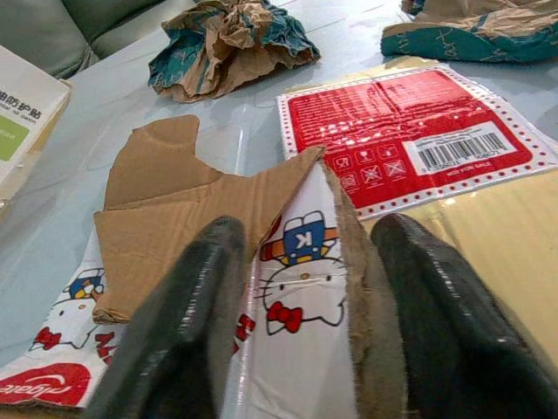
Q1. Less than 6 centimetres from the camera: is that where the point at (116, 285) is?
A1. no

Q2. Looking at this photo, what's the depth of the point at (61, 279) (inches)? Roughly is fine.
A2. 6 inches

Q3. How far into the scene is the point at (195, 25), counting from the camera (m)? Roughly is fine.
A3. 0.26 metres

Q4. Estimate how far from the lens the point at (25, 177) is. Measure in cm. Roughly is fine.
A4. 20 centimetres

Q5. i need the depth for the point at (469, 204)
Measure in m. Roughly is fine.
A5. 0.11 metres

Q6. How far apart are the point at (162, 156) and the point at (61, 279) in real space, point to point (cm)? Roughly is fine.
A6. 7 centimetres

